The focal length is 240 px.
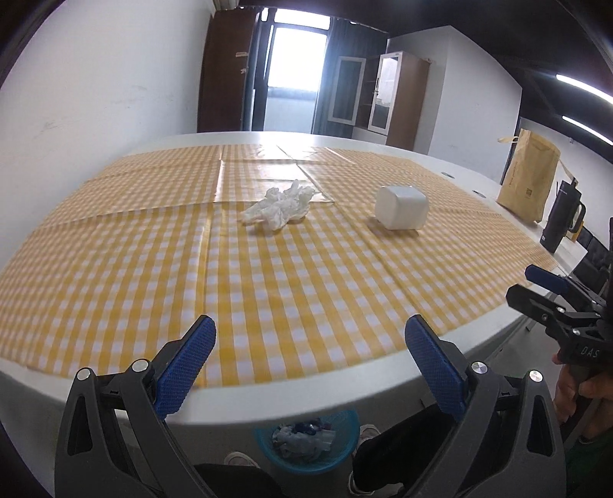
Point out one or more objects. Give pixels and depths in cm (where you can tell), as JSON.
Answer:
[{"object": "black mug", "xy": [561, 217]}, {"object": "blue mesh trash basket", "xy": [307, 441]}, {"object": "white boxy container", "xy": [400, 207], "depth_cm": 29.9}, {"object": "crumpled white tissue", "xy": [279, 206], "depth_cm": 28.5}, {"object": "brown paper bag", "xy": [531, 180]}, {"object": "yellow checked tablecloth", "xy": [268, 276], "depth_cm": 21.6}]

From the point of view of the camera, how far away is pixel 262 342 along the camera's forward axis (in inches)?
6.18

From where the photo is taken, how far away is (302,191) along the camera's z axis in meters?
0.318

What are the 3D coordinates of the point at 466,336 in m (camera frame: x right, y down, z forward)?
(0.150, 0.078, 0.178)

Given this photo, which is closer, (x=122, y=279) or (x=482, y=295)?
(x=122, y=279)

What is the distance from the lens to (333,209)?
35.5 cm

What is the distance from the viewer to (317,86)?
2.899 metres

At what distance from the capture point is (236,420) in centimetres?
10.8

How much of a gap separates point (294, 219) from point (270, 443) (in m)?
0.638

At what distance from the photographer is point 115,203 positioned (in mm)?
298

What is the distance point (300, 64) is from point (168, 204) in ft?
11.754

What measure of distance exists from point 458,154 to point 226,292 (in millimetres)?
3052

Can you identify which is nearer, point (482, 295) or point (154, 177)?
point (482, 295)

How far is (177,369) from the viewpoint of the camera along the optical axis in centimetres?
7.2

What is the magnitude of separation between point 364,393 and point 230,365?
0.091 meters

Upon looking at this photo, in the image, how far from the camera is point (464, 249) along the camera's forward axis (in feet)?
1.042

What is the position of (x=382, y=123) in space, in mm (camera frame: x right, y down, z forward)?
(845, -1515, 2346)

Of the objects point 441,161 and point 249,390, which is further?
point 441,161
